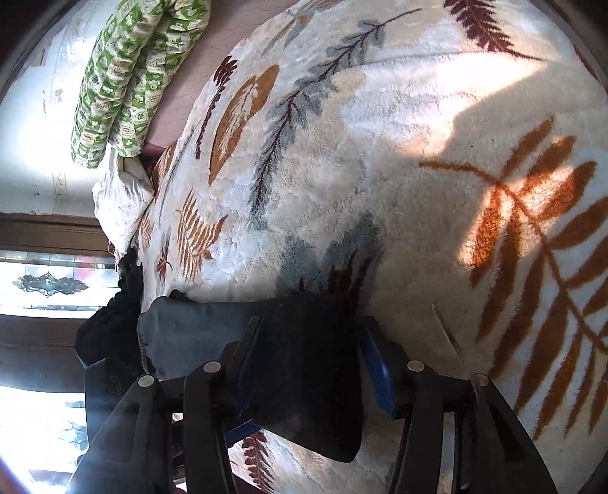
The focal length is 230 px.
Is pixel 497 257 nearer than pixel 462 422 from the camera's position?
No

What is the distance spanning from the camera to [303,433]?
107mm

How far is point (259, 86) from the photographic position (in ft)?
0.728

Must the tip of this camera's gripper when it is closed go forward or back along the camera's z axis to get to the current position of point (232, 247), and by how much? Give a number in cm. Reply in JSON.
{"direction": "forward", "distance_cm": 9.2}

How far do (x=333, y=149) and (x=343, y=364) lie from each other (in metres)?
0.135

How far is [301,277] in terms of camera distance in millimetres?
161

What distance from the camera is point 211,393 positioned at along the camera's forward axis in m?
0.064

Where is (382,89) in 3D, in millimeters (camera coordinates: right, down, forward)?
(48, -114, 118)

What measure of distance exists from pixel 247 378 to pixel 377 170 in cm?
12.3

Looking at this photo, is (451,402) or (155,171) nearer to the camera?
(451,402)

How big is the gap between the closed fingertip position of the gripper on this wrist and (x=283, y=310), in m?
0.020

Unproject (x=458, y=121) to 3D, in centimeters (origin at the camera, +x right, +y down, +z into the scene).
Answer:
(7.9, -7.4, 8.9)

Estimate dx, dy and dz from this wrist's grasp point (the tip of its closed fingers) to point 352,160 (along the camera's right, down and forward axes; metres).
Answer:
(0.025, -0.100, 0.006)

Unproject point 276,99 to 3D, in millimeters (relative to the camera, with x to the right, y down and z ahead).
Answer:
(-34, -164, 194)

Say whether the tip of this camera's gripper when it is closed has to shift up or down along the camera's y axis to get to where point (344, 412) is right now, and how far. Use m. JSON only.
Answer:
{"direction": "down", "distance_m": 0.048}

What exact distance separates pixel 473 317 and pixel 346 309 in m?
0.071

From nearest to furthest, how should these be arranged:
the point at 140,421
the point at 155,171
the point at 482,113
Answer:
the point at 140,421
the point at 482,113
the point at 155,171

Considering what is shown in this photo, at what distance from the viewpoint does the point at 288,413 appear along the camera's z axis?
11.3 cm

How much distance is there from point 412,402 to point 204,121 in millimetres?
463

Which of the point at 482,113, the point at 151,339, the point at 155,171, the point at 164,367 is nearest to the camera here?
the point at 482,113

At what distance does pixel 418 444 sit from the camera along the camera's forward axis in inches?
1.68

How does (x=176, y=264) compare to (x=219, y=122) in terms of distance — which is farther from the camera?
(x=176, y=264)

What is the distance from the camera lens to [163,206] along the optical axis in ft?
1.479

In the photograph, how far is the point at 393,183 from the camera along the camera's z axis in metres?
0.116

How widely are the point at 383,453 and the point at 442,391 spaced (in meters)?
0.075

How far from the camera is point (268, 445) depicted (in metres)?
0.172
